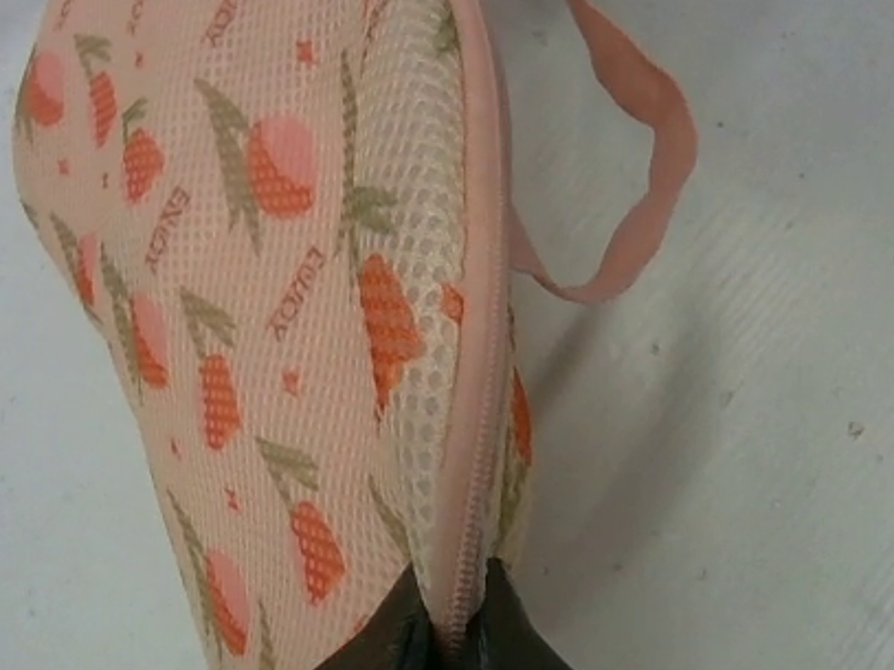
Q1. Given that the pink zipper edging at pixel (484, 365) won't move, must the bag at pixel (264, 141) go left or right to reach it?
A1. right

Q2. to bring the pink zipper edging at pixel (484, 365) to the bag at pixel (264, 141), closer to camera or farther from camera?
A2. farther

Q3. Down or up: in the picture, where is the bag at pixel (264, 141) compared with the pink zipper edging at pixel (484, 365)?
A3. up

